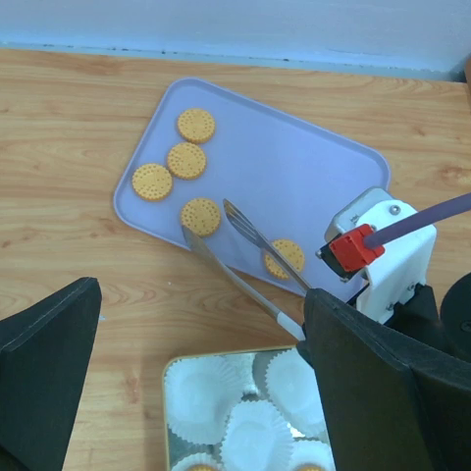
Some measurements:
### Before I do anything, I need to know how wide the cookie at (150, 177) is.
4.9 cm

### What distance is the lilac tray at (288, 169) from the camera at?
53.8 cm

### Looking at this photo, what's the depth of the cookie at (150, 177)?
50.4 cm

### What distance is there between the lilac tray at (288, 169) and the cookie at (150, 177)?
17.5 cm

